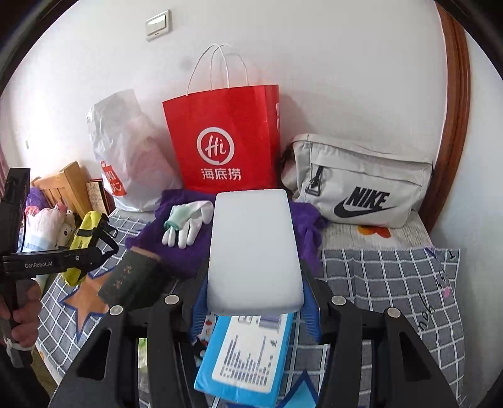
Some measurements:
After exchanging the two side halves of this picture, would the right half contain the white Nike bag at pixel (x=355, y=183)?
No
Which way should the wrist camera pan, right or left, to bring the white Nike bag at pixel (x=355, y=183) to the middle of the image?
Right
